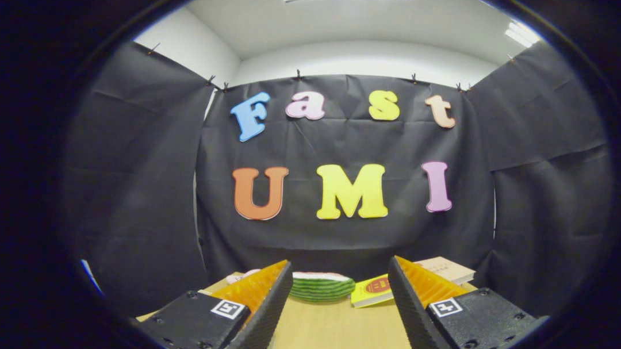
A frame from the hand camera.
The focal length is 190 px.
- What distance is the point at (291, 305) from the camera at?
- About 0.542 metres.
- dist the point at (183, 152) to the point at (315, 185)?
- About 0.806 metres.
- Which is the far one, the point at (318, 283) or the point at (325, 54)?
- The point at (325, 54).
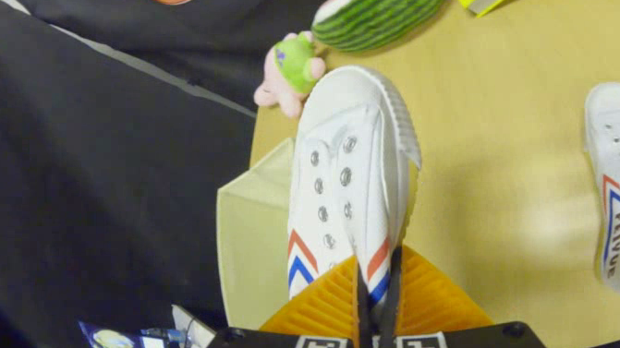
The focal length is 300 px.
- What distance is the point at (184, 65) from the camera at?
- About 0.888 metres.
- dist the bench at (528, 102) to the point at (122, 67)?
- About 1.119 metres.
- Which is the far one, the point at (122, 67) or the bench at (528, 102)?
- The point at (122, 67).
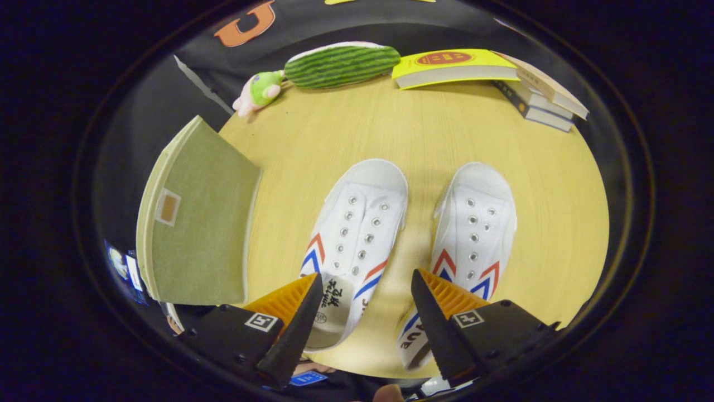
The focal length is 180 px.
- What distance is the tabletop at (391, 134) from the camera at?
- About 0.242 metres.
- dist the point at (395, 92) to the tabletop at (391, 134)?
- About 0.153 metres.
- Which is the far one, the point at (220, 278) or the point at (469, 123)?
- The point at (469, 123).
